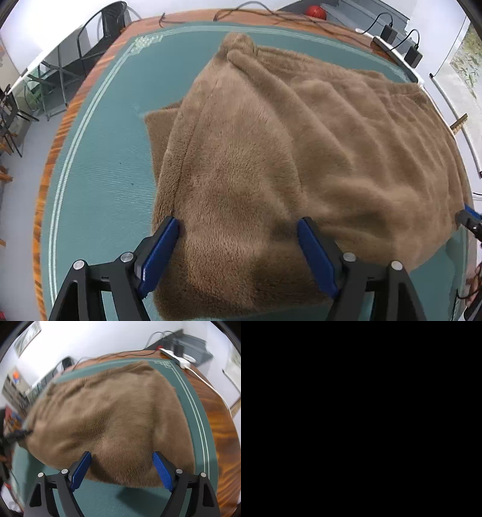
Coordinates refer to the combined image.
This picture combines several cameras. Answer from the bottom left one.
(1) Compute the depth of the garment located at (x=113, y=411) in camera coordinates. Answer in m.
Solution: 0.149 metres.
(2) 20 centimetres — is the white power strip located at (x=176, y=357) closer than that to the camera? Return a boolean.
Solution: False
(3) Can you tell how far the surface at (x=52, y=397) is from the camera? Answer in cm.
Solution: 24.6 centimetres.
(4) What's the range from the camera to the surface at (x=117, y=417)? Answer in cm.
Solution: 14.3 centimetres.
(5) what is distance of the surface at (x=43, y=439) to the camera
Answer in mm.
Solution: 150 millimetres.
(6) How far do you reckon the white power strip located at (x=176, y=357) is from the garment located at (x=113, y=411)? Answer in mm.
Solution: 411 millimetres.
